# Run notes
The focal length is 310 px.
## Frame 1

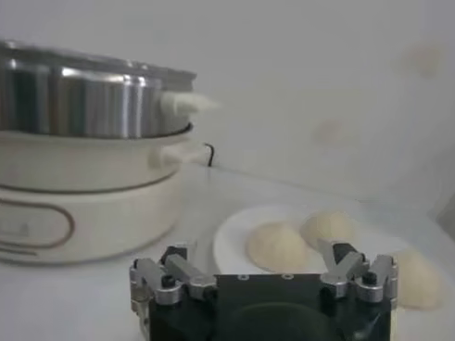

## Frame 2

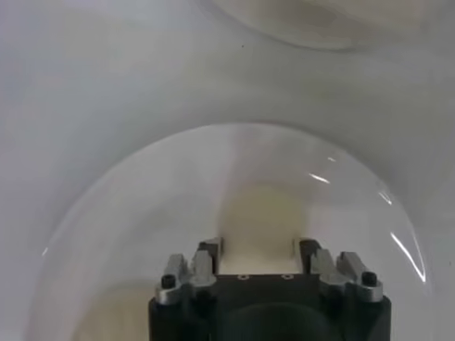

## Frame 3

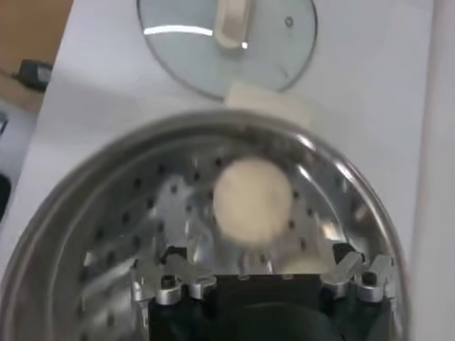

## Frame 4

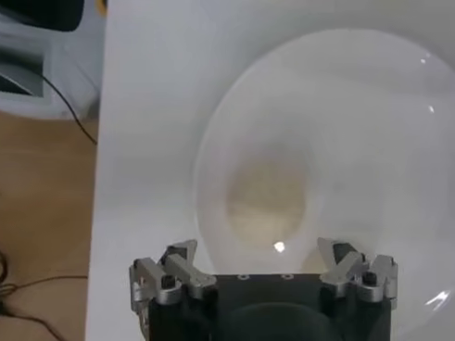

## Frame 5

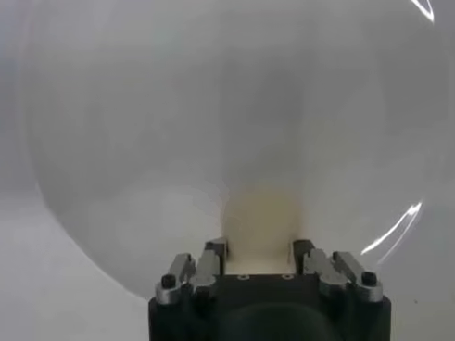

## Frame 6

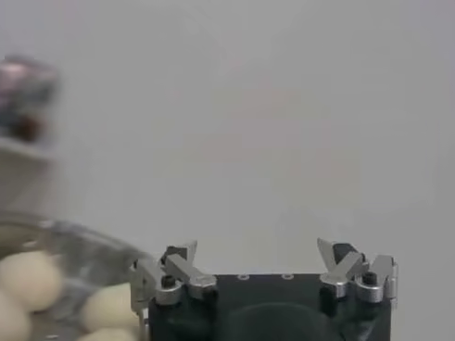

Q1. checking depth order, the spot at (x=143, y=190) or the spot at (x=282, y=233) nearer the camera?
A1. The spot at (x=282, y=233)

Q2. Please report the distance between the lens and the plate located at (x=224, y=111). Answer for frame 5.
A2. 23.5cm

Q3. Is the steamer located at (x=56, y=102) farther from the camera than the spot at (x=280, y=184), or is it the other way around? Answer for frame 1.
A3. The spot at (x=280, y=184)

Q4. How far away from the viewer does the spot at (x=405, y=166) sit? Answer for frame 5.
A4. 25.0cm

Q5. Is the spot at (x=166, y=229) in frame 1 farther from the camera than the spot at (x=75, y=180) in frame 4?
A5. No

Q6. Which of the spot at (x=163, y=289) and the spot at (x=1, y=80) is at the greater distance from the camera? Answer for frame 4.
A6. The spot at (x=1, y=80)

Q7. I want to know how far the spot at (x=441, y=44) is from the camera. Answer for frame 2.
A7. 26.4cm

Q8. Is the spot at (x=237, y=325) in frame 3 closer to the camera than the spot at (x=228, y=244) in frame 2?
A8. Yes

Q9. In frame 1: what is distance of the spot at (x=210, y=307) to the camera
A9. 14.1cm

